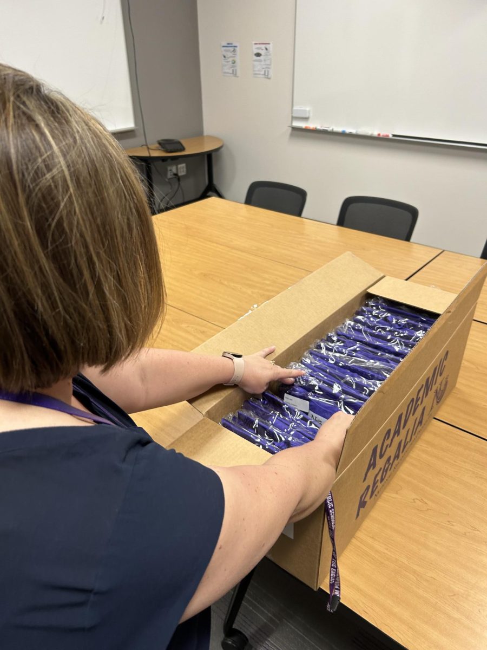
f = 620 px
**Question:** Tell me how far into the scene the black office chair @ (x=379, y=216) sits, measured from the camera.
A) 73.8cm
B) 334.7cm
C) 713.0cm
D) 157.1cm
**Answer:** B)

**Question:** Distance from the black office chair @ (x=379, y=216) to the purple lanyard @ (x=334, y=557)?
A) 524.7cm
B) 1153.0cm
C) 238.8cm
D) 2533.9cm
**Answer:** C)

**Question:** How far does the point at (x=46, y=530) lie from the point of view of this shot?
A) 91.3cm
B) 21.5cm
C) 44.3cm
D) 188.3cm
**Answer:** A)

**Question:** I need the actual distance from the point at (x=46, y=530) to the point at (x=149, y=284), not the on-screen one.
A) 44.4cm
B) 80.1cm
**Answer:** A)

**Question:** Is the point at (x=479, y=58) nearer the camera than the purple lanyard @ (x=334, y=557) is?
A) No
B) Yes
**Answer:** A)

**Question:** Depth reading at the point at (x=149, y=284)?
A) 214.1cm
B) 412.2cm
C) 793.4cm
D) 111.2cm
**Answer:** D)

